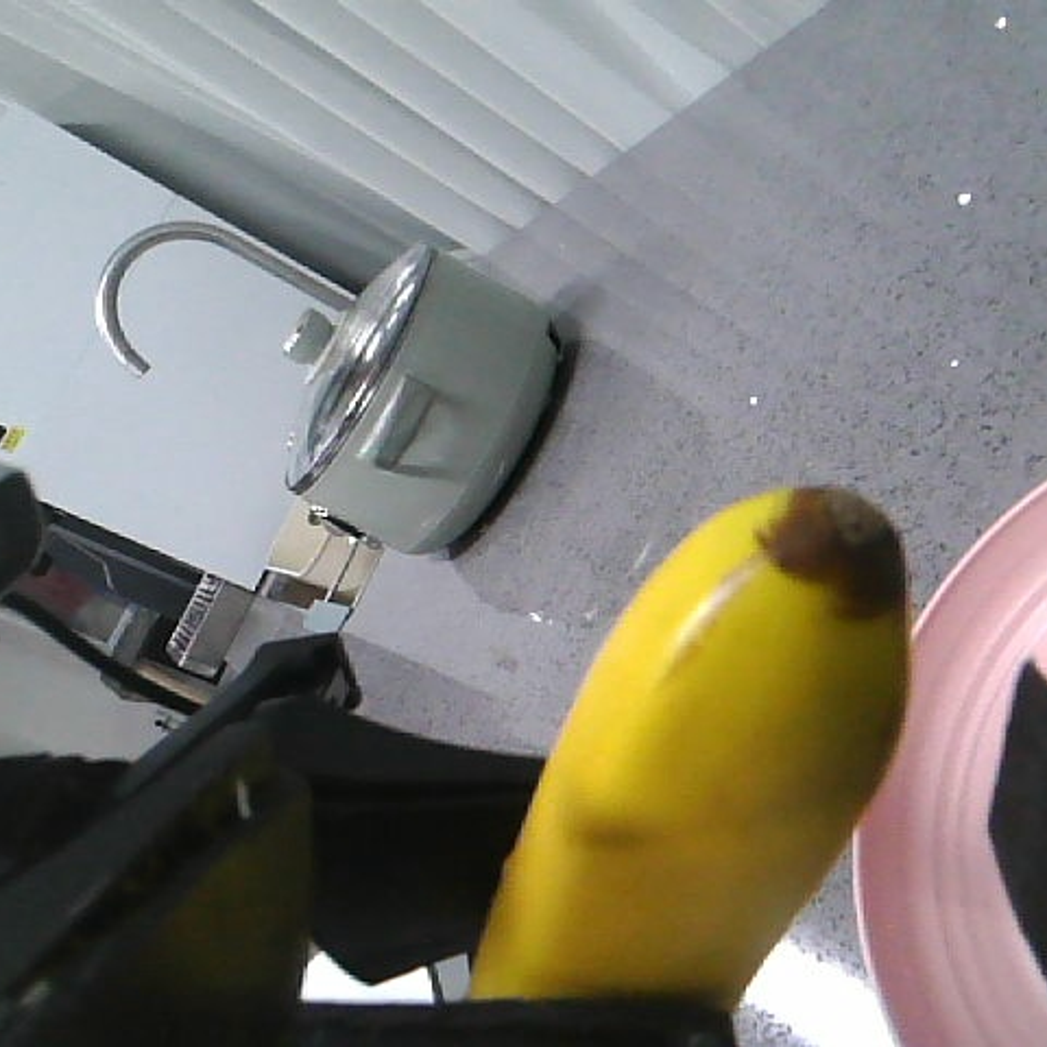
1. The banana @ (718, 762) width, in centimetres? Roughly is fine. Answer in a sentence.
The banana @ (718, 762) is roughly 4 centimetres across.
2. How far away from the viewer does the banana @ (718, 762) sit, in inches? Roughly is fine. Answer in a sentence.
In this image, the depth of the banana @ (718, 762) is roughly 5 inches.
